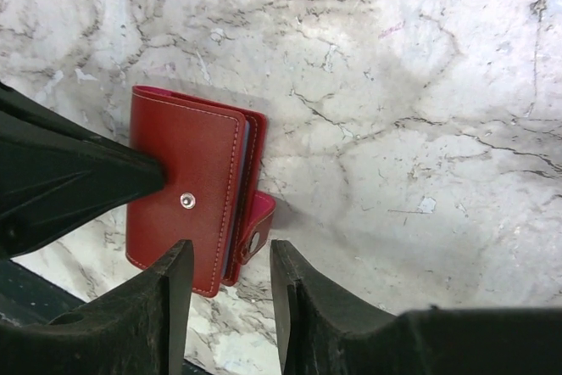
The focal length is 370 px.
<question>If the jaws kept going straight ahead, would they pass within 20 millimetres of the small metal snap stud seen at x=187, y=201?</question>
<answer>no</answer>
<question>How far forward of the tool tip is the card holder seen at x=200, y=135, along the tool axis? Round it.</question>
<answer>About 0.06 metres, forward only.</answer>
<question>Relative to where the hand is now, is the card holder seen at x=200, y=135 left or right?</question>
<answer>Hmm, left.</answer>
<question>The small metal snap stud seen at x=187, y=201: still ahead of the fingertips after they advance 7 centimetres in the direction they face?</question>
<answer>no</answer>
